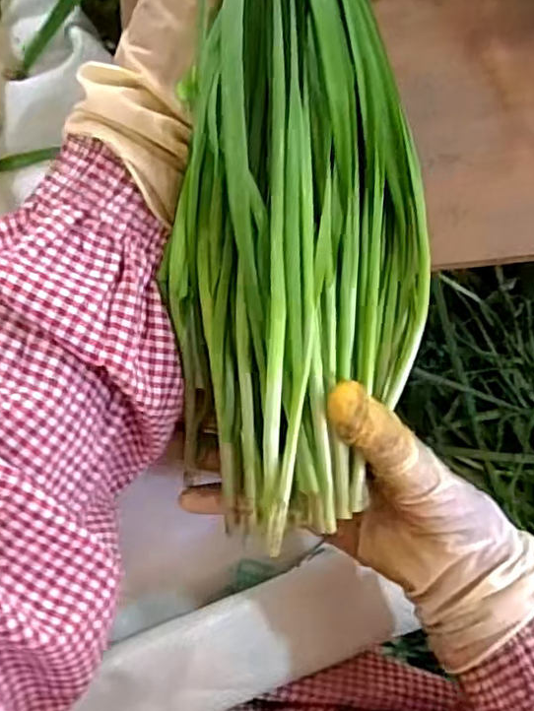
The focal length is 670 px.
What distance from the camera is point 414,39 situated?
1.016 ft

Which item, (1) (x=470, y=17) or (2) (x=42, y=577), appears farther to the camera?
(1) (x=470, y=17)

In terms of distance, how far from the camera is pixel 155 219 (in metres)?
0.25

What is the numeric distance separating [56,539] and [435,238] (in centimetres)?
19.9

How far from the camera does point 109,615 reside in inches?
9.41

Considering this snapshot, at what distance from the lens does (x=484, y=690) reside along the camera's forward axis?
27.4 cm

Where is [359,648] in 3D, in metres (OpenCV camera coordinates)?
(0.049, 0.155, 0.357)

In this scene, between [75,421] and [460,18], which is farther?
[460,18]

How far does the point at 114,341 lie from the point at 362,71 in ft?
0.43

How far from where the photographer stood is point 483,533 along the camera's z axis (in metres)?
0.28

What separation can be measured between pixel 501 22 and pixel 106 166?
0.20 meters

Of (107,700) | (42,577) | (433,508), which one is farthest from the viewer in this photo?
(107,700)

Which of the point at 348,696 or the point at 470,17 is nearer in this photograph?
the point at 470,17

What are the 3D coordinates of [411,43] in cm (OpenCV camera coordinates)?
(6.7, -14.4, 30.9)

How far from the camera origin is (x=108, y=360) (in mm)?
231

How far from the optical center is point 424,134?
0.30 metres

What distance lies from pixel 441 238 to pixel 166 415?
5.68 inches

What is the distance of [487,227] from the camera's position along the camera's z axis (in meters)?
0.30

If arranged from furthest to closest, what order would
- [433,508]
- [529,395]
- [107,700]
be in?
[529,395], [107,700], [433,508]

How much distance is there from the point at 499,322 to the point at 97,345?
412 mm

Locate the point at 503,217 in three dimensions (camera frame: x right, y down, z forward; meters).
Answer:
(0.106, -0.062, 0.299)

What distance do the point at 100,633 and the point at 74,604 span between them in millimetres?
16

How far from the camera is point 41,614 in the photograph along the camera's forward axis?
22.5 centimetres
